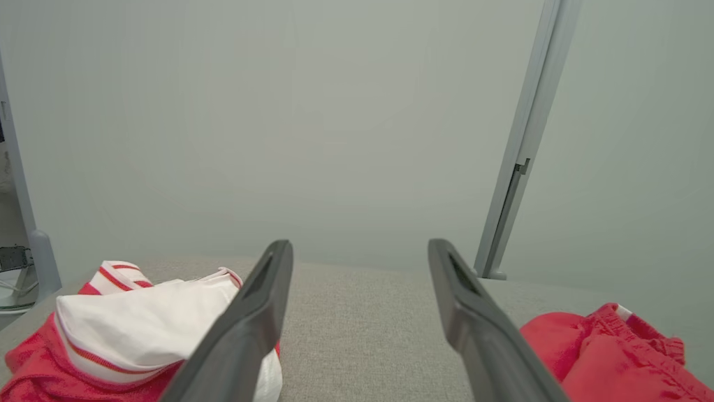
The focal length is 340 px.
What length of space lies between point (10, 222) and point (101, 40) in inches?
43.26

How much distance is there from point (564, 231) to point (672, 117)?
1.010ft

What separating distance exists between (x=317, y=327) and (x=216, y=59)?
1.632 feet

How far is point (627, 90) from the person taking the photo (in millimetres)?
640

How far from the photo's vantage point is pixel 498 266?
2.527 ft

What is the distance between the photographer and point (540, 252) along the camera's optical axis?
2.484ft

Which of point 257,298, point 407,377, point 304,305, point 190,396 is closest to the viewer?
point 190,396

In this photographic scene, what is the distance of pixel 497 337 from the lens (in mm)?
67

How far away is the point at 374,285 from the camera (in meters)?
0.419

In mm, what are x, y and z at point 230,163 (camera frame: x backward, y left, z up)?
(-660, 241, 70)

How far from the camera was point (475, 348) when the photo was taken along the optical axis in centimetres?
6.8

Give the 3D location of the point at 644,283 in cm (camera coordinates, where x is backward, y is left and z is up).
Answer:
(-78.4, -68.5, -19.7)

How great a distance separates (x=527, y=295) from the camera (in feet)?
1.432

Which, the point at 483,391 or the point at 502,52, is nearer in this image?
the point at 483,391

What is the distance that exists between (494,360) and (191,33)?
2.223 ft

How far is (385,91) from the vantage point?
628mm

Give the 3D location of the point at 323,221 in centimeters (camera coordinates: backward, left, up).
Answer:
(-70.8, 6.9, -4.3)

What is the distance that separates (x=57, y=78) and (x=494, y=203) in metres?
0.846

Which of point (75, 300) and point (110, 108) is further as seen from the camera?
point (110, 108)

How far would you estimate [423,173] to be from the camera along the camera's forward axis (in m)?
0.682

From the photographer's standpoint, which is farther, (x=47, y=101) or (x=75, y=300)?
(x=47, y=101)

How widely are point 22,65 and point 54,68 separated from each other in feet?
0.180

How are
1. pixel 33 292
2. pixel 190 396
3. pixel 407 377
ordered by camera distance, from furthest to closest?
pixel 33 292 → pixel 407 377 → pixel 190 396
